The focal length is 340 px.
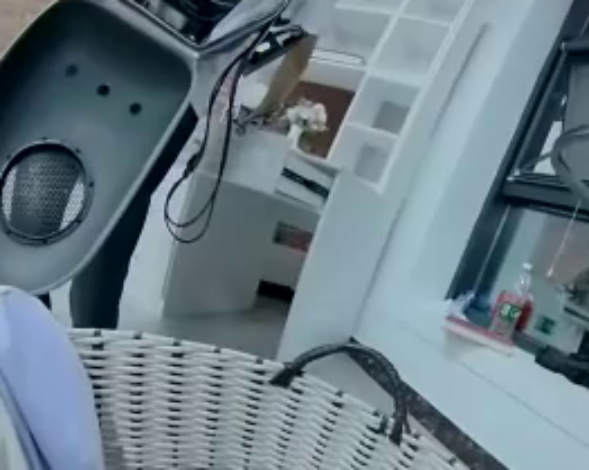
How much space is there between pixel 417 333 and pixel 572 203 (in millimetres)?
812

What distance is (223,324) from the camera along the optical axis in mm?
1576

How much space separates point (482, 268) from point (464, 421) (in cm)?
82.2

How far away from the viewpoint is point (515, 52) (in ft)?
4.319

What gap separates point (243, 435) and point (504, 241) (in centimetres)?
153.3

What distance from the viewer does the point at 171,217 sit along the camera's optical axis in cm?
145.7

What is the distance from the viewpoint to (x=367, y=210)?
52.63 inches

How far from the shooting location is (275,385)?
338 millimetres

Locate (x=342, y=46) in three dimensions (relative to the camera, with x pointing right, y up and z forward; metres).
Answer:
(0.182, 1.007, 1.849)

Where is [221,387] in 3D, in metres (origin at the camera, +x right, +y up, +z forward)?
(-0.081, -0.145, 0.342)

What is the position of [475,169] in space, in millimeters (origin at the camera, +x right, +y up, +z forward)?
(742, 321, 1370)

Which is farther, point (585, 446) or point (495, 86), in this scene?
point (495, 86)

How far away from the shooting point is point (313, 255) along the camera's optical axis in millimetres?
1134

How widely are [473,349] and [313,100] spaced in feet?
4.951

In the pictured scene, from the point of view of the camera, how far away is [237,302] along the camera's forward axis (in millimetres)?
1815

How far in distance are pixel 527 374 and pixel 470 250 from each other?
2.425ft

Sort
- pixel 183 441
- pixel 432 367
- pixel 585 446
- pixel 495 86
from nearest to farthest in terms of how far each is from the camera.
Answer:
pixel 183 441, pixel 585 446, pixel 432 367, pixel 495 86

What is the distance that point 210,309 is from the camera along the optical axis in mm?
1675

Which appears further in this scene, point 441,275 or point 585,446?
point 441,275

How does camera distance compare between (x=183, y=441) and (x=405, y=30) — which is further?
(x=405, y=30)

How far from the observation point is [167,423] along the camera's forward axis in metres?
0.334

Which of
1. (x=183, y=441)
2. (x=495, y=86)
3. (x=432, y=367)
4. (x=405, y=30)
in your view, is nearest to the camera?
(x=183, y=441)

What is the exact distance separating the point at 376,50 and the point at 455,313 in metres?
1.225
